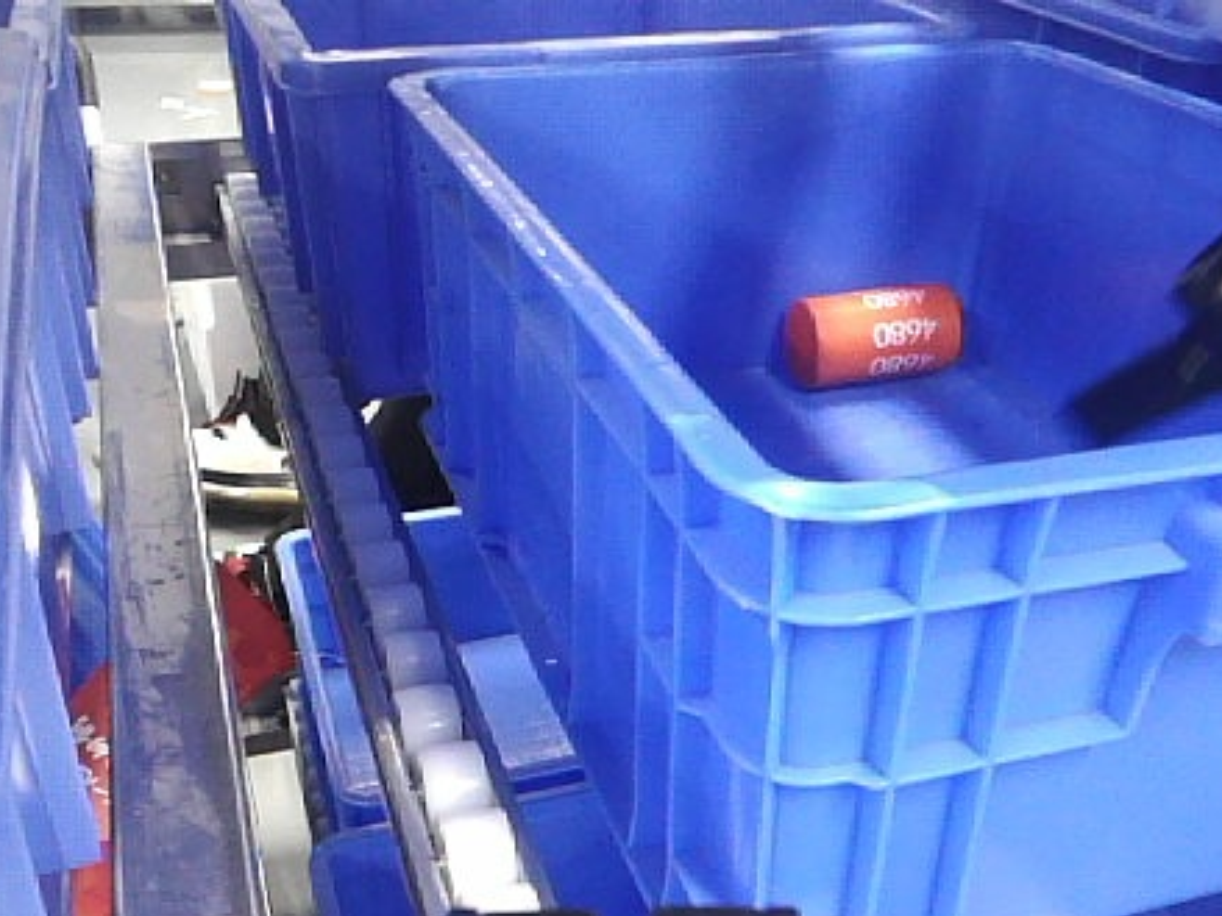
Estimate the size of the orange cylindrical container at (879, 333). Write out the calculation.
Actual size ≈ 8.7 cm
Edge pixels: (786, 345), (961, 324)
Apparent size = √((961 - 786)² + (345 - 324)²) = 176 px
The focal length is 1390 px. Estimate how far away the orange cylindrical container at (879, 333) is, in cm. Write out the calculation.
Distance from the camera = focal length · actual size / apparent size = 1390 · 8.7 / 176 = 68.7 cm
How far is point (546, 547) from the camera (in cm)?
48.4
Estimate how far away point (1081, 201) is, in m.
0.64
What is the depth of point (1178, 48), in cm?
73.3
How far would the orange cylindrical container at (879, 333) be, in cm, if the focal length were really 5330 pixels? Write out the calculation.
Distance from the camera = focal length · actual size / apparent size = 5330 · 8.7 / 176 = 263.5 cm
